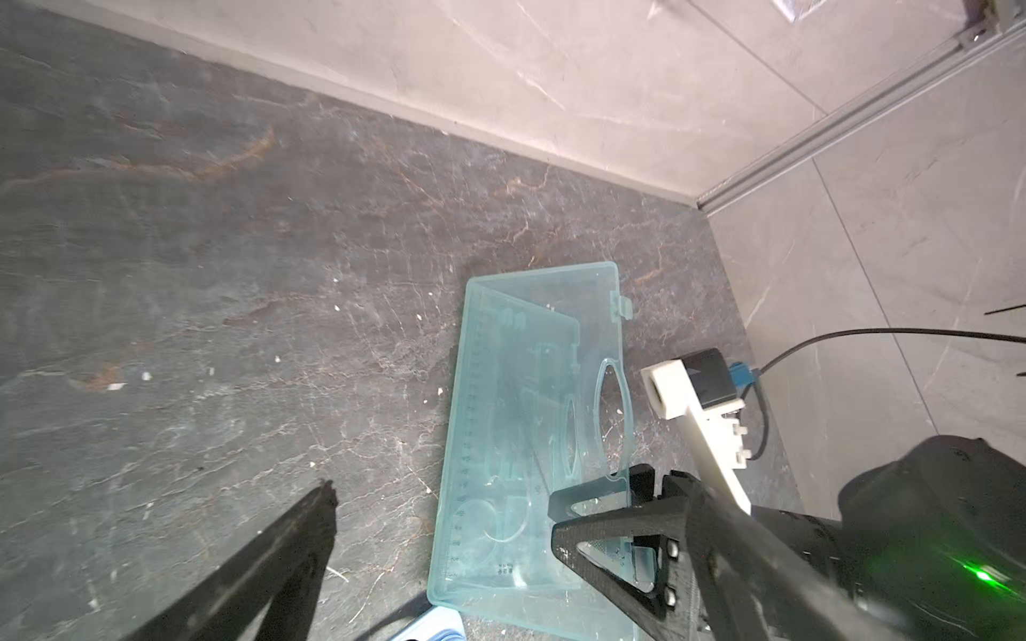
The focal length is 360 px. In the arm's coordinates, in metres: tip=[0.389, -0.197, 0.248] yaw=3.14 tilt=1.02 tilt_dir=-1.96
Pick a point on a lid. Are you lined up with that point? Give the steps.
Lid: at (539, 335)
Where the gripper would land, going straight down: (356, 496)
Error right in the image ≈ 0.171 m
Error up in the image ≈ 0.153 m
Image right, in the arm's axes = (cos(yaw), sin(yaw)) = (cos(3.14), sin(3.14)) = (-1.000, 0.002)
Image up, in the arm's axes = (-sin(yaw), cos(yaw)) = (-0.002, -1.000)
Move = error right × image right + error up × image up = 0.171 × (-1.000, 0.002) + 0.153 × (-0.002, -1.000) = (-0.171, -0.153) m
Goal = tip + move = (0.389, -0.197) + (-0.171, -0.153) = (0.218, -0.350) m
Distance to move = √((-0.171)² + (-0.153)²) = 0.229 m
Lined up (within 0.02 m)? 0.229 ≥ 0.02, so no
